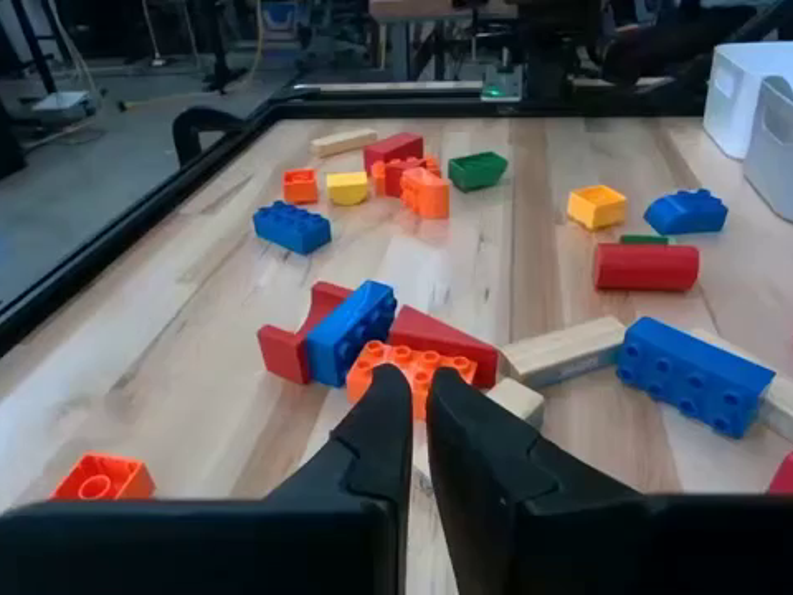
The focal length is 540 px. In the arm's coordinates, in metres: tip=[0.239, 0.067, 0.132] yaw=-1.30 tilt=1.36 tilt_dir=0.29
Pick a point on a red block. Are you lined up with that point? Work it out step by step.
Red block: at (420, 331)
Where the gripper would land if lowered straight down: below the picture
Gap right in the picture: about 0.011 m
Gap up in the picture: about 0.162 m
Picture right, in the arm's axes = (cos(yaw), sin(yaw)) = (cos(-1.30), sin(-1.30)) = (0.267, -0.964)
Picture up, in the arm's axes = (-sin(yaw), cos(yaw)) = (0.964, 0.267)
Move = gap right * picture right + gap up * picture up = 0.011 * (0.267, -0.964) + 0.162 * (0.964, 0.267) = (0.159, 0.033) m
Goal = tip + move = (0.239, 0.067) + (0.159, 0.033) = (0.398, 0.100) m
Distance to move = sqrt(0.159^2 + 0.033^2) = 0.162 m
Lined up (within 0.02 m)? 0.162 >= 0.02, so no
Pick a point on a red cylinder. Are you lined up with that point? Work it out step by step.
Red cylinder: at (651, 266)
Where the gripper would land if lowered straight down: below the picture
Gap right in the picture: about 0.166 m
Gap up in the picture: about 0.224 m
Picture right, in the arm's axes = (cos(yaw), sin(yaw)) = (cos(-1.30), sin(-1.30)) = (0.267, -0.964)
Picture up, in the arm's axes = (-sin(yaw), cos(yaw)) = (0.964, 0.267)
Move = gap right * picture right + gap up * picture up = 0.166 * (0.267, -0.964) + 0.224 * (0.964, 0.267) = (0.260, -0.100) m
Goal = tip + move = (0.239, 0.067) + (0.260, -0.100) = (0.499, -0.033) m
Distance to move = sqrt(0.260^2 + (-0.100)^2) = 0.279 m
Lined up (within 0.02 m)? 0.279 >= 0.02, so no
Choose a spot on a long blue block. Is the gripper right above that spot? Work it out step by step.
Long blue block: at (696, 377)
Where the gripper would land if lowered straight down: below the picture
Gap right in the picture: about 0.142 m
Gap up in the picture: about 0.118 m
Picture right, in the arm's axes = (cos(yaw), sin(yaw)) = (cos(-1.30), sin(-1.30)) = (0.267, -0.964)
Picture up, in the arm's axes = (-sin(yaw), cos(yaw)) = (0.964, 0.267)
Move = gap right * picture right + gap up * picture up = 0.142 * (0.267, -0.964) + 0.118 * (0.964, 0.267) = (0.152, -0.105) m
Goal = tip + move = (0.239, 0.067) + (0.152, -0.105) = (0.391, -0.038) m
Distance to move = sqrt(0.152^2 + (-0.105)^2) = 0.185 m
Lined up (within 0.02 m)? 0.185 >= 0.02, so no
